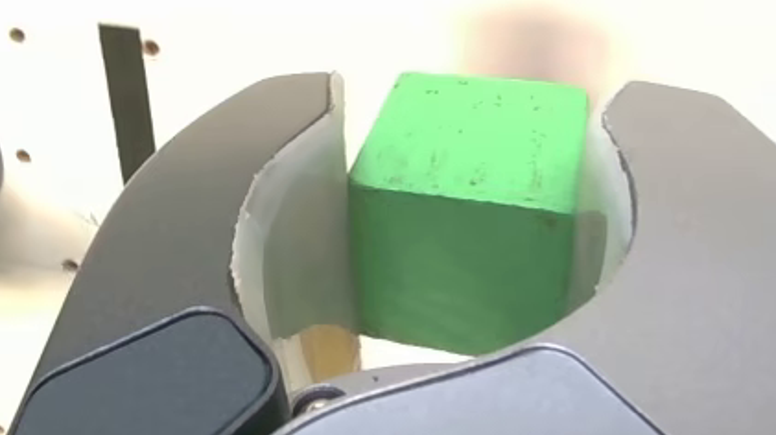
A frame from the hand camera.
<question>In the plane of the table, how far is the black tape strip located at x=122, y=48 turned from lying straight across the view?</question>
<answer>~87°</answer>
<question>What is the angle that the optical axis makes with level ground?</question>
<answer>~53°</answer>
